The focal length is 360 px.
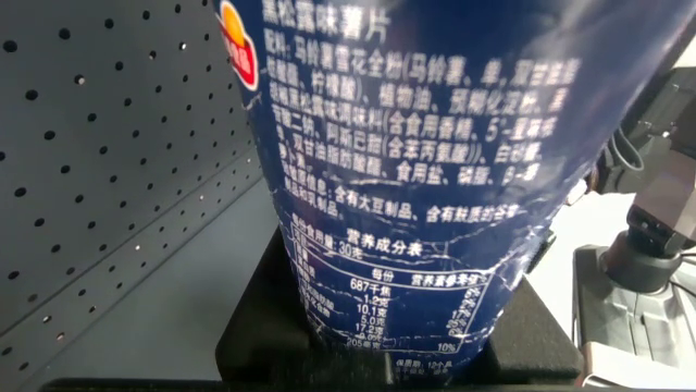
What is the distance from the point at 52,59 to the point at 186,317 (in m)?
0.210

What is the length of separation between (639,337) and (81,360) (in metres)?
0.660

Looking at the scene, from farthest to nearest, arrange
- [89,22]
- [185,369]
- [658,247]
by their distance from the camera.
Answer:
[658,247], [185,369], [89,22]

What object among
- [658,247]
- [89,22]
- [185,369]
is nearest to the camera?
[89,22]

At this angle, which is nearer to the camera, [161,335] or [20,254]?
[20,254]

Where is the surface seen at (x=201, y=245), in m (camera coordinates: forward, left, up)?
(0.351, 0.145, -0.045)

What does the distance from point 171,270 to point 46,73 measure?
0.196 m

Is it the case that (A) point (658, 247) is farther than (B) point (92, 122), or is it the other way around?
(A) point (658, 247)

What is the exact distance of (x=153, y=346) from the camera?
0.277 m

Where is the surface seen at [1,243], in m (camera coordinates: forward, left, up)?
(0.196, 0.193, -0.024)

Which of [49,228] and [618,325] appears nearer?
[49,228]

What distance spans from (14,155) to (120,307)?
16.1cm

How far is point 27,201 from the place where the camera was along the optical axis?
0.650 feet

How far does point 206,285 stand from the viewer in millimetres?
324

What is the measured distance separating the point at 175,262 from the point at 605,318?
58.0cm

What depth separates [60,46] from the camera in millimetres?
176

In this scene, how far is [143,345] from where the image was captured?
27.6cm

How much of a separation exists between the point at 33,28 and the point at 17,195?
0.090 m

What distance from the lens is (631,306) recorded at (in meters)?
0.533

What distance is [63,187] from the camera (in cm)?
21.2

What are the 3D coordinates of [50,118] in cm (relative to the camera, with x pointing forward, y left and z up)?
(18.8, 15.9, 4.4)

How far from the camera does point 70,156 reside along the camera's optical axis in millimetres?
207

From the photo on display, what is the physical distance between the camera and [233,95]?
1.029 feet
